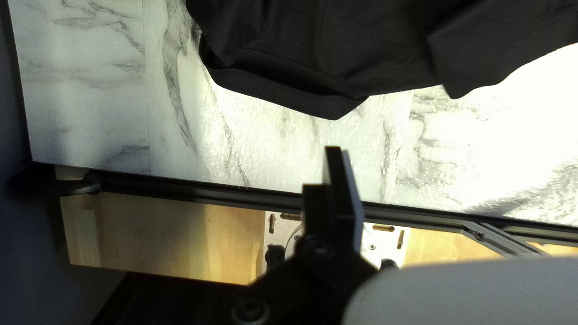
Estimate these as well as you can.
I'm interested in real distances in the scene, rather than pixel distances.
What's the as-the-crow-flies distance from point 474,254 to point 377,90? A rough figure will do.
26 centimetres
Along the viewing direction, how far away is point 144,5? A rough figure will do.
48 centimetres
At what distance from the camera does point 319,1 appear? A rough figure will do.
44 centimetres
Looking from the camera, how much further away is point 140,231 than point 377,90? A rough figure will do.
13 centimetres
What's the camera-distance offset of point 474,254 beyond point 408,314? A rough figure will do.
50 centimetres
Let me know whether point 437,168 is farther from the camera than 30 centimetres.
yes
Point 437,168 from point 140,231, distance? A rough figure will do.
40 centimetres
